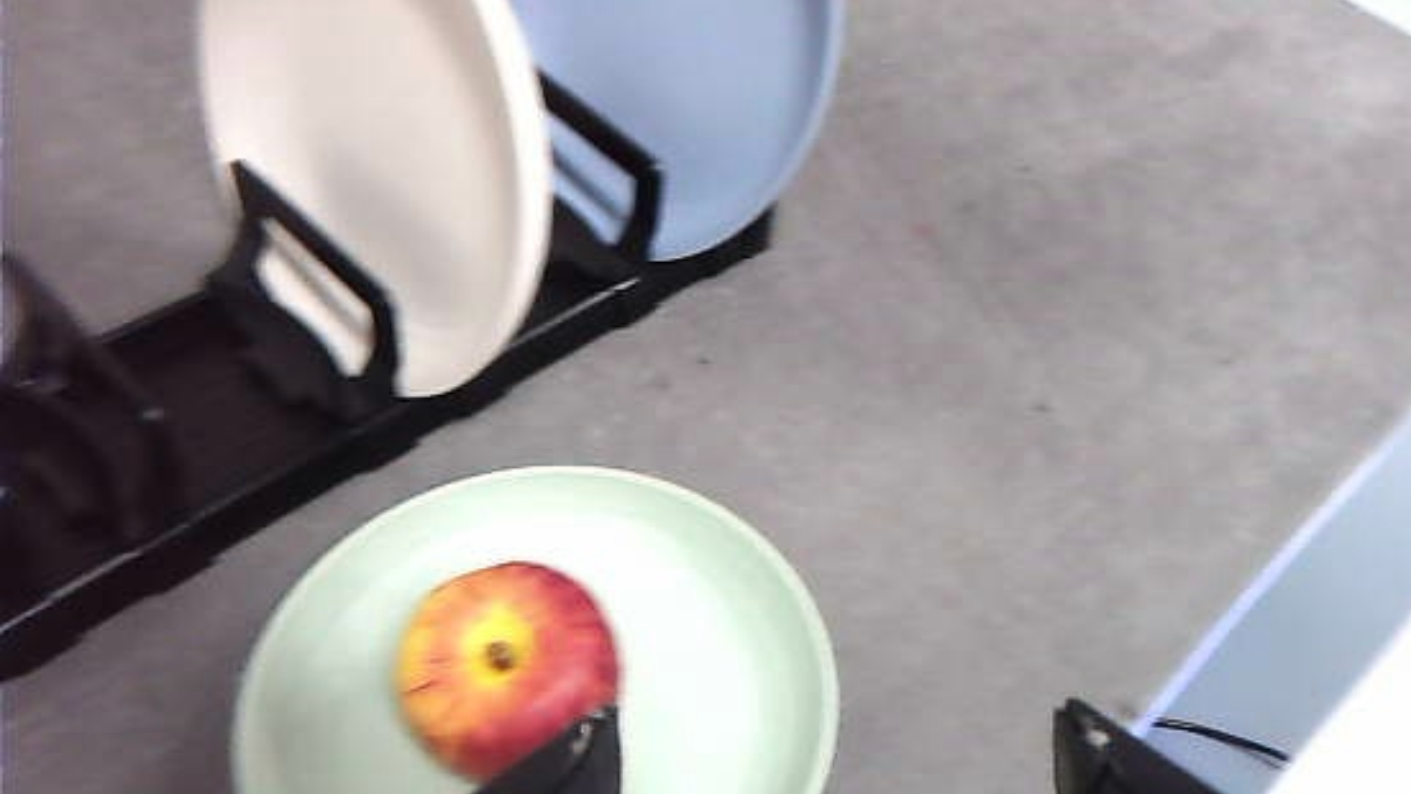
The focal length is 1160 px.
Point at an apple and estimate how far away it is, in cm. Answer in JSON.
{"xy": [508, 659], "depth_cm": 39.8}
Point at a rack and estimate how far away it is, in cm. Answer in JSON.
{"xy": [162, 436], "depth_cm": 40.0}
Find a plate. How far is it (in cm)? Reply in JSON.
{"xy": [720, 633], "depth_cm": 45.7}
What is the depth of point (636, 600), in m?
0.462
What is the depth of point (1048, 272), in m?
0.631
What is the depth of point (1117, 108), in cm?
73.4
